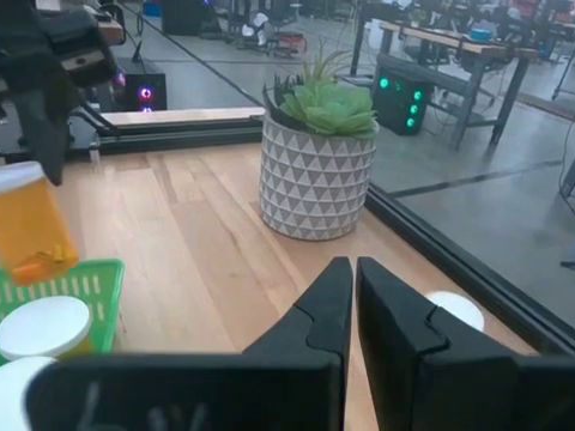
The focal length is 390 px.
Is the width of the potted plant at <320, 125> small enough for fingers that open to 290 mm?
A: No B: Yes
B: Yes
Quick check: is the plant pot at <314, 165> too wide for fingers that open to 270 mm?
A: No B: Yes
A: No
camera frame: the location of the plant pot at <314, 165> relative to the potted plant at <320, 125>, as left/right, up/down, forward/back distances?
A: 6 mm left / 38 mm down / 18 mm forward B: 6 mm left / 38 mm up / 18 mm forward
A: 6 mm left / 38 mm down / 18 mm forward
